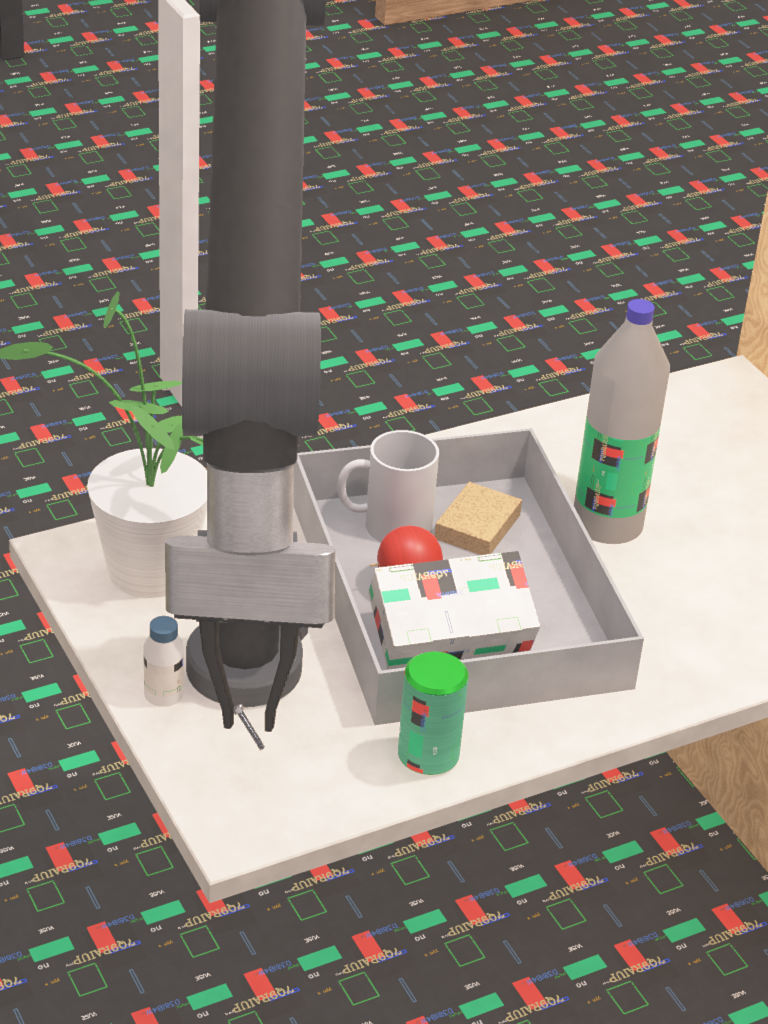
Query: Depth estimate for the can at pixel <432, 712>, please. Report lengths in feet. Tell me briefly.
Result: The depth is 7.3 feet.
Query: Am I right that the spot at pixel <487, 909> is closer to the camera than the mug at pixel <396, 483>, or not?
Result: no
Query: Give me the depth of the bottle at pixel <163, 663>. Report lengths in feet. Tell me briefly.
Result: Looks like 7.6 feet.
Query: How far is the spot at pixel <132, 494> from me, looking through this camera? Report lengths in feet. Tell me briefly.
Result: Maybe 8.0 feet.
Query: If you stretched a string from the can at pixel <432, 712> straight to the bottle at pixel <163, 663>, how long would it be? Report lengths in feet. Tell me briefly.
Result: Around 1.0 feet, point to point.
